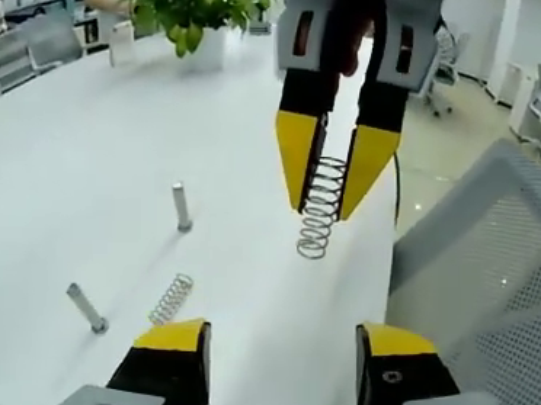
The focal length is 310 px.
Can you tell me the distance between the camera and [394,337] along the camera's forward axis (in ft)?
0.293

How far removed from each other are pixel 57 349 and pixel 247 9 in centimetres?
77.2

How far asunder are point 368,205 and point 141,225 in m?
0.266

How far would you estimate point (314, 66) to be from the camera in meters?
0.134

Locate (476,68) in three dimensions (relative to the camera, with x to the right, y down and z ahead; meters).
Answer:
(3.470, -2.237, 4.005)

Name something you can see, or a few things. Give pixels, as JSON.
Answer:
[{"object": "thin silvery coiled spring", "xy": [322, 206]}]

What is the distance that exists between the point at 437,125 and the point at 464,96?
62.33 inches

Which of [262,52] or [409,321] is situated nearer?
[409,321]

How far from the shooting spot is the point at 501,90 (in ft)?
10.658

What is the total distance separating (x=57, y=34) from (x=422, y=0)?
8.149 ft

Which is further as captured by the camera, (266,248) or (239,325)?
(266,248)

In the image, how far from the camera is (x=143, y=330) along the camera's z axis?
0.225 metres

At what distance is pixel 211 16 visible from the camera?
64.0 centimetres

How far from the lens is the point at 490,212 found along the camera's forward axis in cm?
22.0

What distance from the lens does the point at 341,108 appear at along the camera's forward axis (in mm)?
605

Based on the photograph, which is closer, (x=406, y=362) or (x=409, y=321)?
(x=406, y=362)

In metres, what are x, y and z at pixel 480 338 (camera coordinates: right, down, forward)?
(0.181, 0.124, 0.205)

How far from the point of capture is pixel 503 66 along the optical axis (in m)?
3.133
